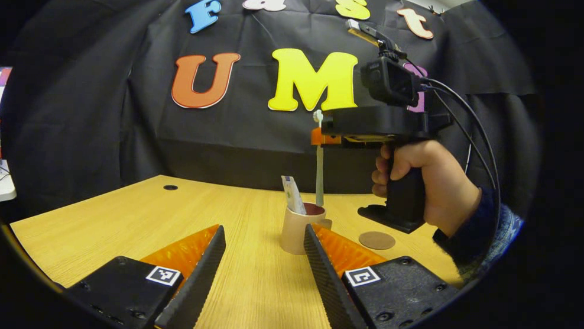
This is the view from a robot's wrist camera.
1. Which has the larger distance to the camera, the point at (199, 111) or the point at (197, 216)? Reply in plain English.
Seen from the camera, of the point at (199, 111) and the point at (197, 216) the further one is the point at (199, 111).
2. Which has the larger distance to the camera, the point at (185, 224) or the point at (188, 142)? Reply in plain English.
Seen from the camera, of the point at (185, 224) and the point at (188, 142) the further one is the point at (188, 142).
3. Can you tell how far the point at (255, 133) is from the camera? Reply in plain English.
Along the camera's viewing axis, the point at (255, 133) is 25.2 inches out.
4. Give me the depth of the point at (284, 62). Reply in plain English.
From the lens, the point at (284, 62) is about 24.1 inches away.
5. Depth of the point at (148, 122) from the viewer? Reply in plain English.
From where the picture was taken, the point at (148, 122) is about 22.9 inches away.
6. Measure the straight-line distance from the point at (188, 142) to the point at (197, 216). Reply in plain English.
The direct distance between the point at (188, 142) and the point at (197, 216) works out to 14.8 inches.
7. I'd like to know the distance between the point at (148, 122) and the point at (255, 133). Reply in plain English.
The distance separating the point at (148, 122) and the point at (255, 133) is roughly 18.0 inches.
